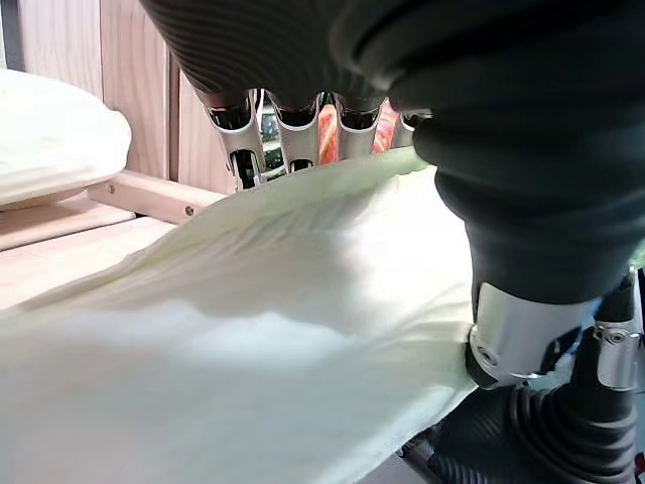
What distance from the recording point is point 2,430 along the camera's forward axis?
0.08 m

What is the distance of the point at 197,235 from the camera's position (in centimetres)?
12.6

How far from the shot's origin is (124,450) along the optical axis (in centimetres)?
8.0

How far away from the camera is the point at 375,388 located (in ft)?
0.33

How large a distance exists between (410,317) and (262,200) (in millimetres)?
77

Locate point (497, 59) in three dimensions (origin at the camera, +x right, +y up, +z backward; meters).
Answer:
(0.022, 0.027, -0.042)

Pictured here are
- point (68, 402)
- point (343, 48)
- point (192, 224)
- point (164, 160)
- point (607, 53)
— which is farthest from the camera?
point (164, 160)

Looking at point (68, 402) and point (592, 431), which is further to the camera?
point (592, 431)

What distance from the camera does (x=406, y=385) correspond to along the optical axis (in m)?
0.10

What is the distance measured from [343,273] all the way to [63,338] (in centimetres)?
9.3

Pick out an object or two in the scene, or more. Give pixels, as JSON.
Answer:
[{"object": "white ribbed leaf", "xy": [302, 323]}]

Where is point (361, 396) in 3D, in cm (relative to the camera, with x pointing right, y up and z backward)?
(1.0, -4.2, -9.8)

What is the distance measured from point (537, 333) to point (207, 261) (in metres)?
0.11

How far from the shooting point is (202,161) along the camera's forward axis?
28.5 cm

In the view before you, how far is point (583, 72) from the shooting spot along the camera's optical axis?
0.04 meters

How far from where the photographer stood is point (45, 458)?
7.6 centimetres

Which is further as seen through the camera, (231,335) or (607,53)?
(231,335)

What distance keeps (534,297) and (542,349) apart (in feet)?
0.07
